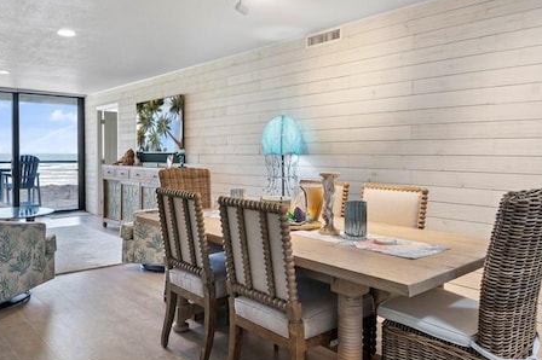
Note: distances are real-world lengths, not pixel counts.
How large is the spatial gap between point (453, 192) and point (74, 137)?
7392 millimetres

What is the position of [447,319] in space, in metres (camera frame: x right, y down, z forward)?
(0.72, 0.58, 1.86)

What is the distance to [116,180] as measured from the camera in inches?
261

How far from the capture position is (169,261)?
264cm

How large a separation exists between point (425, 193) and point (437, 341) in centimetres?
112

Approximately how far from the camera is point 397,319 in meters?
1.94

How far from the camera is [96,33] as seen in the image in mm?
3960

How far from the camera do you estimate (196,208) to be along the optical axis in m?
2.24

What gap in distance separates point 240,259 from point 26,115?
732 cm

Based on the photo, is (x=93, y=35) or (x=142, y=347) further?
(x=93, y=35)

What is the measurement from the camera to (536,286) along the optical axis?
176 centimetres

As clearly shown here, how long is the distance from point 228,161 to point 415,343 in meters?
3.50

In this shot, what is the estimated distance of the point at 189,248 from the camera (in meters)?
2.42

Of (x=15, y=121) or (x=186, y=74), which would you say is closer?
(x=186, y=74)

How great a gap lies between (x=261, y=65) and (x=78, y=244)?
3250 mm

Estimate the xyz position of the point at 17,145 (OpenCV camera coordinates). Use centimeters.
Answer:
(-464, -63, 763)

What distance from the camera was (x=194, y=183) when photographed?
395cm

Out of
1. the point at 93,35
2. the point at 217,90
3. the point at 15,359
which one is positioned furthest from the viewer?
the point at 217,90

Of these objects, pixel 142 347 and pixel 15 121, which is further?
pixel 15 121

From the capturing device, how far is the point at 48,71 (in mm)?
5830

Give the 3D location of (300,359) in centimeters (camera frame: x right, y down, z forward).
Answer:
(13, 78, 192)

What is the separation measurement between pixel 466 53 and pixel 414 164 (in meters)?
0.87

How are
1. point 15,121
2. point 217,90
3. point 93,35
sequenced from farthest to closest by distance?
1. point 15,121
2. point 217,90
3. point 93,35
